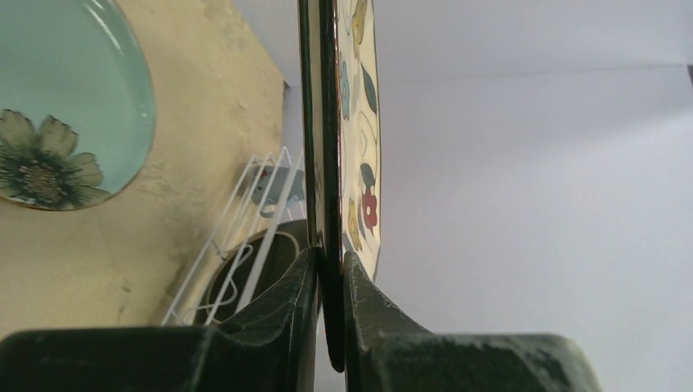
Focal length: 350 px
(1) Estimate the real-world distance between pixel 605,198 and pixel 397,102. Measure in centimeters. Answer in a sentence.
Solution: Going straight from pixel 605,198 to pixel 397,102 covers 51 cm.
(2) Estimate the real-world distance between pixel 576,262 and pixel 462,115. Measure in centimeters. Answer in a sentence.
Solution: Going straight from pixel 576,262 to pixel 462,115 covers 41 cm.
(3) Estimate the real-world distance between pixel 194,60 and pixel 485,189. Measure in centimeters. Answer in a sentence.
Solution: Going straight from pixel 194,60 to pixel 485,189 covers 63 cm.
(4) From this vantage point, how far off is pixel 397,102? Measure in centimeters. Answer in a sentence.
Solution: From the lens, pixel 397,102 is about 87 cm away.
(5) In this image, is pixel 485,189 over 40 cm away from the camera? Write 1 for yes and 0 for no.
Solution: 1
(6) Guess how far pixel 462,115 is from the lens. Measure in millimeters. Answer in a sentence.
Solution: Looking through the camera, pixel 462,115 is about 838 mm away.
